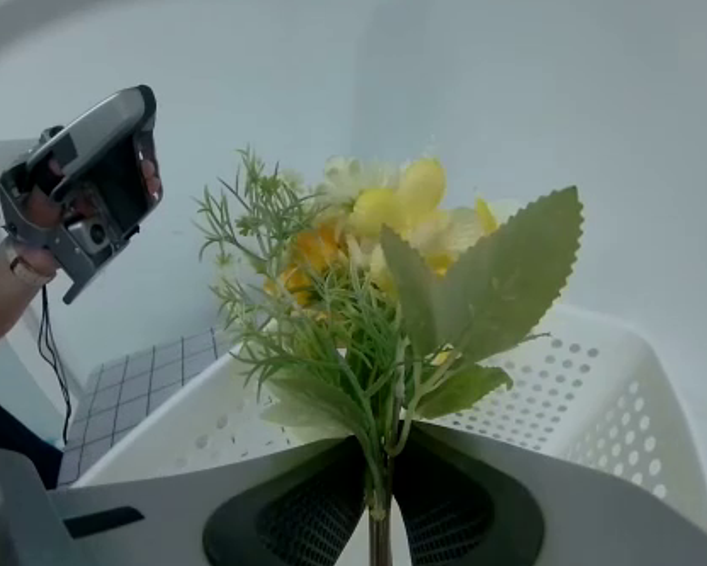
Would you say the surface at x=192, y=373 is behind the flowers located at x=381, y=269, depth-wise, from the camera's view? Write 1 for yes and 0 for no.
1
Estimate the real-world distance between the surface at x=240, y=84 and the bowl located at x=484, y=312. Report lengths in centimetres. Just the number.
Can't see any bowl.
